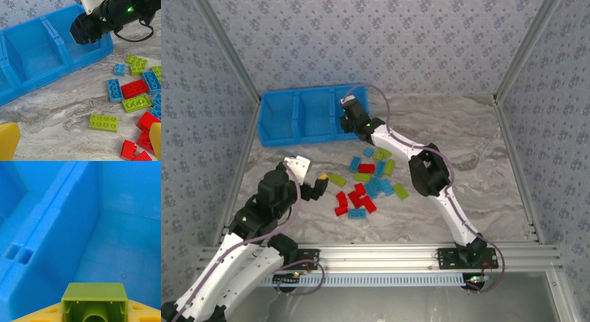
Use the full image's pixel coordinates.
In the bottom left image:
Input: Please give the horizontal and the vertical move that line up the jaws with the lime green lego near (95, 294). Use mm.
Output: right: 0, up: 18
